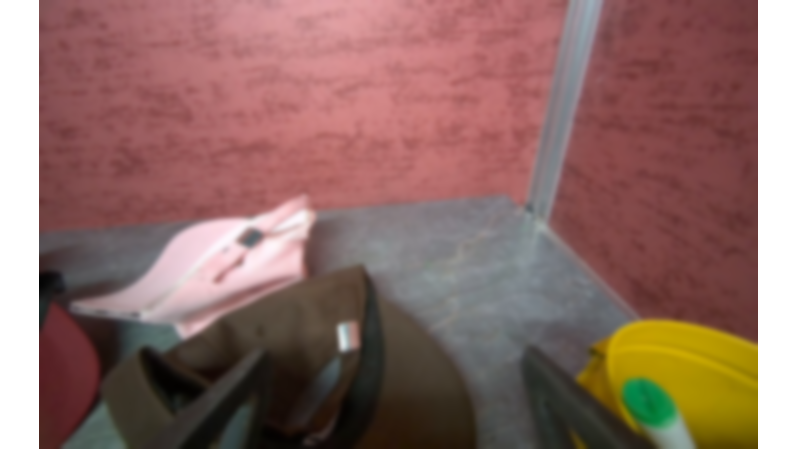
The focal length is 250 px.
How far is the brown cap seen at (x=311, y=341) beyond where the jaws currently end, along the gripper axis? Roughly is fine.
3 inches
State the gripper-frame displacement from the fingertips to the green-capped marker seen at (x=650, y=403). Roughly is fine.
Right: 4 inches, down: 0 inches, back: 0 inches
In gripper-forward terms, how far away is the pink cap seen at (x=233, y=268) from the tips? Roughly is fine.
5 inches
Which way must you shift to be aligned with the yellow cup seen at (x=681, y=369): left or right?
Right
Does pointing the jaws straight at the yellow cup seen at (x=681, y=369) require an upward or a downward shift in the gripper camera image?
Down
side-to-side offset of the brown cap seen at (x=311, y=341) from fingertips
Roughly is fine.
Left: 3 inches
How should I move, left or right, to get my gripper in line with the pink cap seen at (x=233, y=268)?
Left
